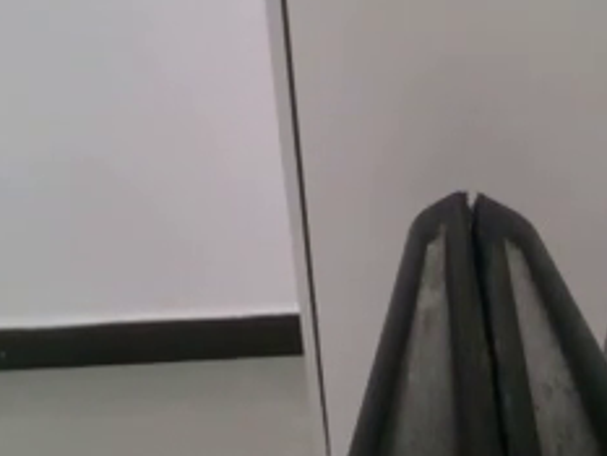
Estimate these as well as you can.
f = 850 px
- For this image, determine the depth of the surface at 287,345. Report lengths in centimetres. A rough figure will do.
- It's about 104 cm away.
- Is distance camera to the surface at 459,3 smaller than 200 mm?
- No
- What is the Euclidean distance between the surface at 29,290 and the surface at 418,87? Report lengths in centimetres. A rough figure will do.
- approx 63 cm
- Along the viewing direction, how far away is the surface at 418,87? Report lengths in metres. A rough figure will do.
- I'd estimate 0.51 m.
